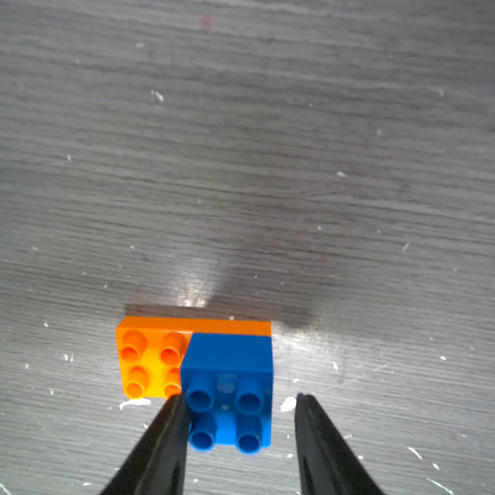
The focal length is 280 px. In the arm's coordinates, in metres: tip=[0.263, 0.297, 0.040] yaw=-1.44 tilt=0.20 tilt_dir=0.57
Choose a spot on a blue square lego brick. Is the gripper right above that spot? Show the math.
Blue square lego brick: pixel (226, 365)
Going straight down, the gripper lands at: (253, 407)
Error right in the picture ~ -0.009 m
Error up in the picture ~ 0.017 m
Picture right, in the arm's axes = (cos(yaw), sin(yaw)) = (cos(-1.44), sin(-1.44)) = (0.130, -0.991)
Picture up, in the arm's axes = (-sin(yaw), cos(yaw)) = (0.991, 0.130)
Move = error right * picture right + error up * picture up = -0.009 * (0.130, -0.991) + 0.017 * (0.991, 0.130) = (0.016, 0.011) m
Goal = tip + move = (0.263, 0.297) + (0.016, 0.011) = (0.279, 0.308) m
Distance to move = sqrt(0.016**2 + 0.011**2) = 0.019 m
Lined up (within 0.02 m)? 0.019 < 0.02, so yes
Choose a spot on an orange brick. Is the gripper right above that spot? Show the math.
Orange brick: pixel (152, 341)
Going straight down, the gripper lands at: (253, 407)
Error right in the picture ~ -0.042 m
Error up in the picture ~ 0.013 m
Picture right, in the arm's axes = (cos(yaw), sin(yaw)) = (cos(-1.44), sin(-1.44)) = (0.130, -0.991)
Picture up, in the arm's axes = (-sin(yaw), cos(yaw)) = (0.991, 0.130)
Move = error right * picture right + error up * picture up = -0.042 * (0.130, -0.991) + 0.013 * (0.991, 0.130) = (0.007, 0.043) m
Goal = tip + move = (0.263, 0.297) + (0.007, 0.043) = (0.270, 0.340) m
Distance to move = sqrt(0.007**2 + 0.043**2) = 0.044 m
Lined up (within 0.02 m)? 0.044 >= 0.02, so no
